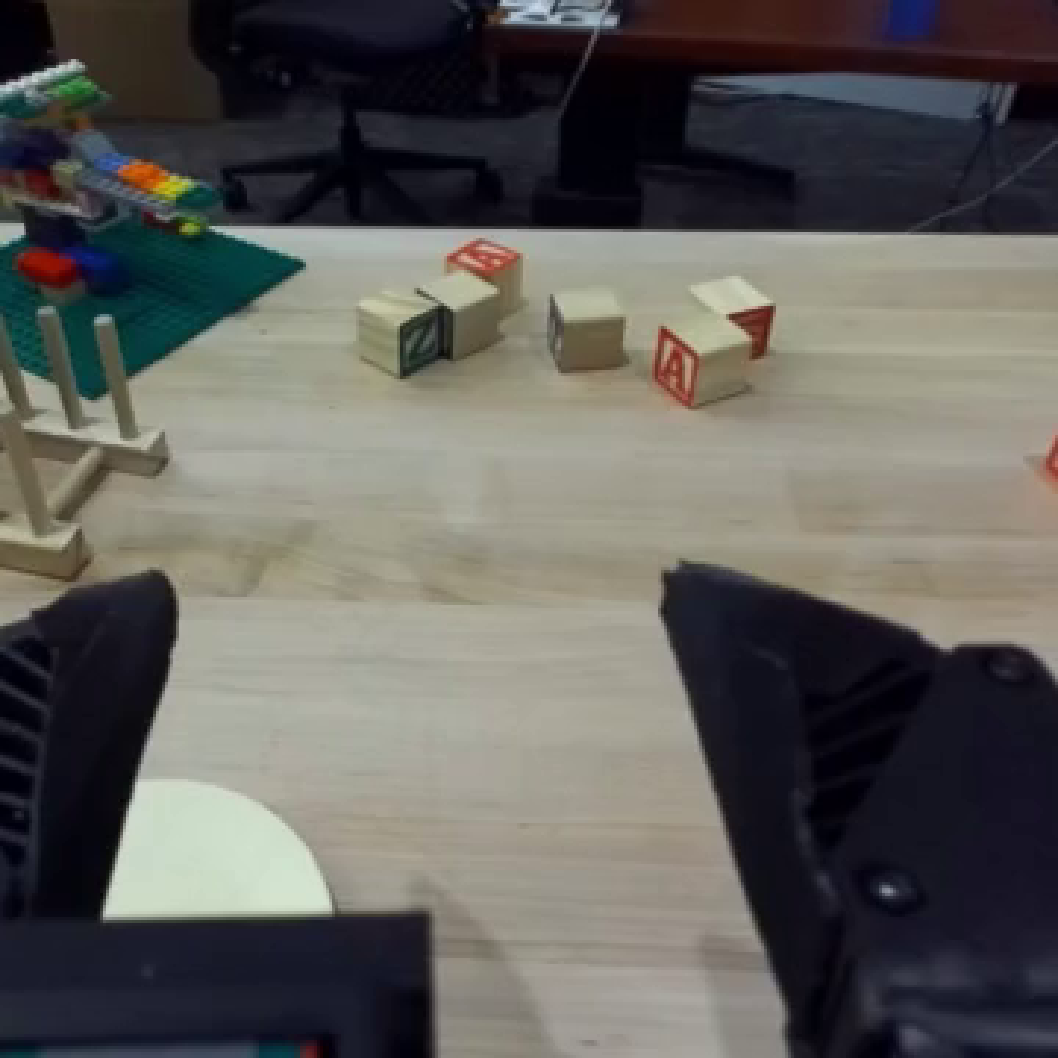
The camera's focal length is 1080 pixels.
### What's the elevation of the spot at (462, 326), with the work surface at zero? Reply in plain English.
Its height is 1.8 cm.

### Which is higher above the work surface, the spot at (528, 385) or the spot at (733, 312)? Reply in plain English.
It's the spot at (733, 312).

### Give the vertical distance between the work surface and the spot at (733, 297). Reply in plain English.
It's 3.1 cm up.

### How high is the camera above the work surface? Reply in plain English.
It's 28.6 cm up.

